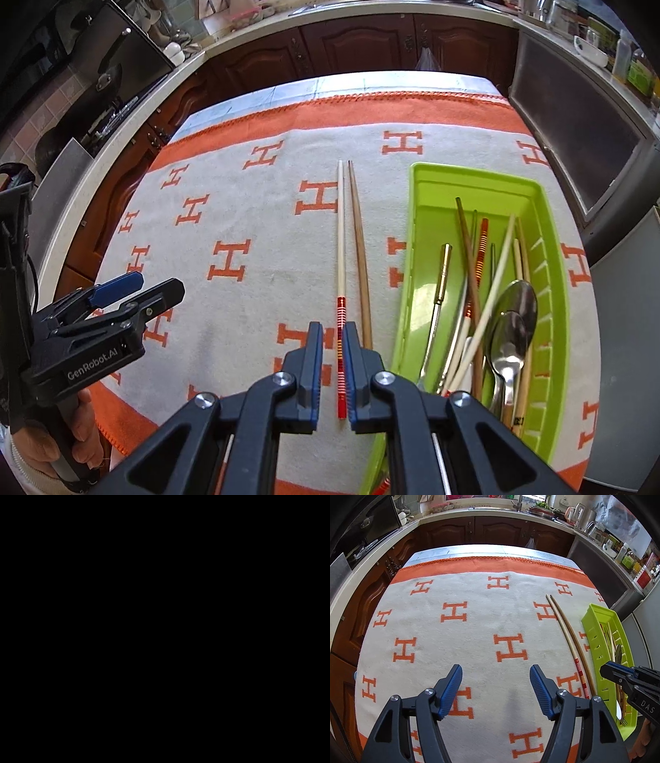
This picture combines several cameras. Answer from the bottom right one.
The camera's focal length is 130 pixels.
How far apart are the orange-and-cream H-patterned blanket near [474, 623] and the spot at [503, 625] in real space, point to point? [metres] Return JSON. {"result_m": 0.048}
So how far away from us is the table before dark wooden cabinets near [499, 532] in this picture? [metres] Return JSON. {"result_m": 0.622}
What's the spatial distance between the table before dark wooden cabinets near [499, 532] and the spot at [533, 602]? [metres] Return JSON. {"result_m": 0.712}
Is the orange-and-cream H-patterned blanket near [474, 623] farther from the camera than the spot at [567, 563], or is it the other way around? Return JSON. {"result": "spot at [567, 563]"}
